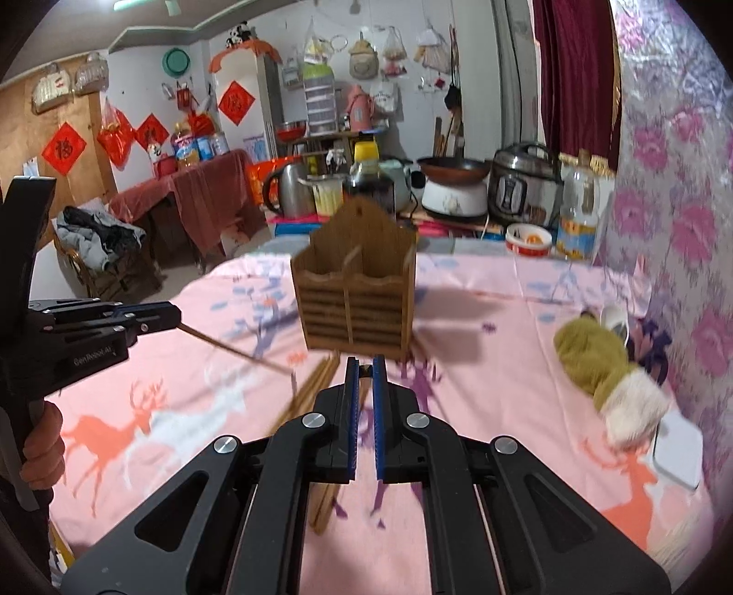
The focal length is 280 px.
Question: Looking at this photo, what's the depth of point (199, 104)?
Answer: 81.1 inches

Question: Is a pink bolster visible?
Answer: No

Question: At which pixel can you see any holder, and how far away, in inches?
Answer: (354, 298), 13.2 inches

